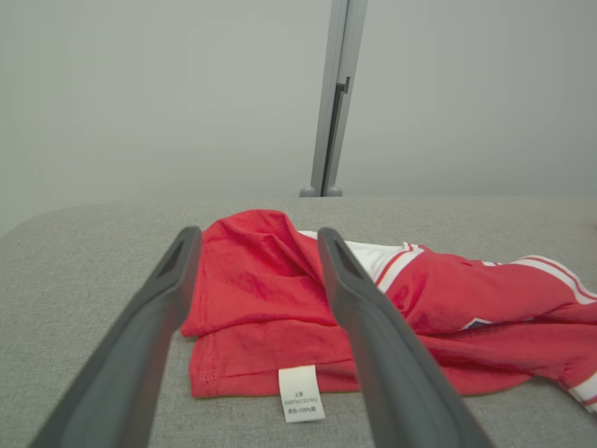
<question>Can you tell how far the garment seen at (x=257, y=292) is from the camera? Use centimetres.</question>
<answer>25.4 centimetres</answer>
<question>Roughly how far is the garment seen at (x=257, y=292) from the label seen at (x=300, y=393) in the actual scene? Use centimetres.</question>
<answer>8.4 centimetres</answer>
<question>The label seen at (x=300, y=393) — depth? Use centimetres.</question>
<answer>19.9 centimetres</answer>
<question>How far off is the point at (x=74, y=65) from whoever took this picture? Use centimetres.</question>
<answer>55.8 centimetres</answer>
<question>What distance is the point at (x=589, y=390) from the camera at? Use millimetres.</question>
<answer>217 millimetres</answer>
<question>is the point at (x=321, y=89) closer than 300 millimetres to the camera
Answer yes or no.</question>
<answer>no</answer>
